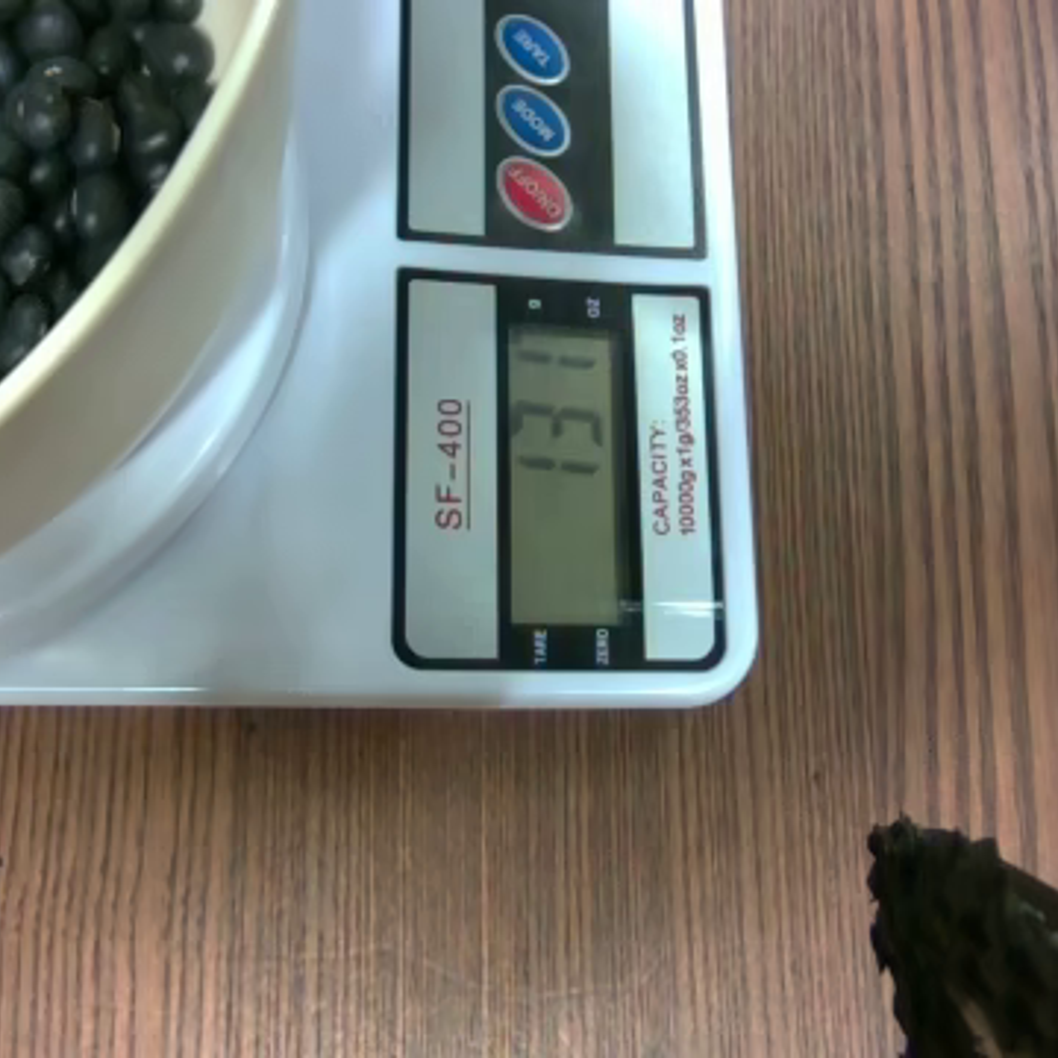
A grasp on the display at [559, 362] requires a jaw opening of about 1.8 centimetres.
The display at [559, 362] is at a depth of 16.4 centimetres.
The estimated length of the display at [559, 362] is 5.1 centimetres.
